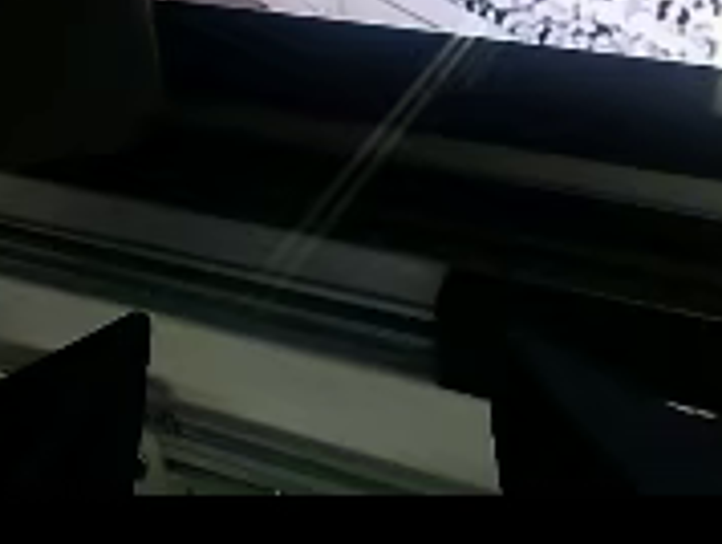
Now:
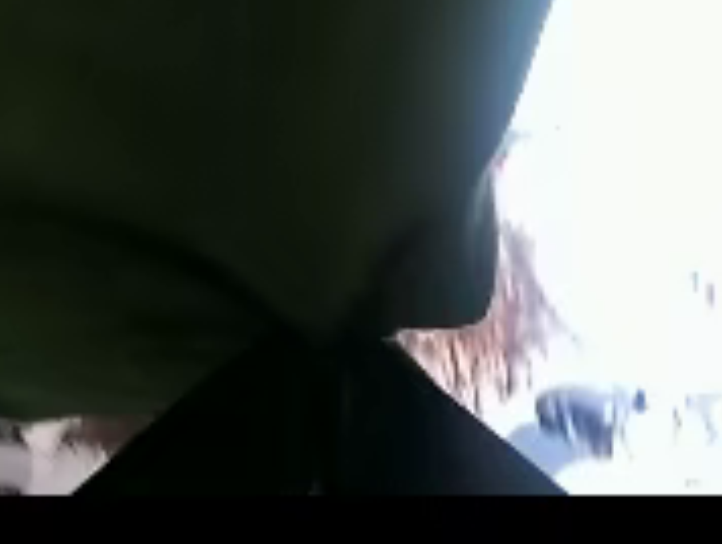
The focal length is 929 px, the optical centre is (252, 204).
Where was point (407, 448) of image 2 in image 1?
on the gripper
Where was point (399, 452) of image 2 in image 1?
on the gripper
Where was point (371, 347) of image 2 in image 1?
on the gripper
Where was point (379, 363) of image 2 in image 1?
on the gripper
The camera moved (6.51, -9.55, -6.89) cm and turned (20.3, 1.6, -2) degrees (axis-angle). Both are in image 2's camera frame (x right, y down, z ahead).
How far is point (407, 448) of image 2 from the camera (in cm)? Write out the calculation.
In image 1: it moves with the camera, so can't triangulate
Depth by eye ≈ 11.3 cm
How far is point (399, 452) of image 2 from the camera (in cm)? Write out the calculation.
In image 1: it moves with the camera, so can't triangulate
Depth by eye ≈ 11.3 cm
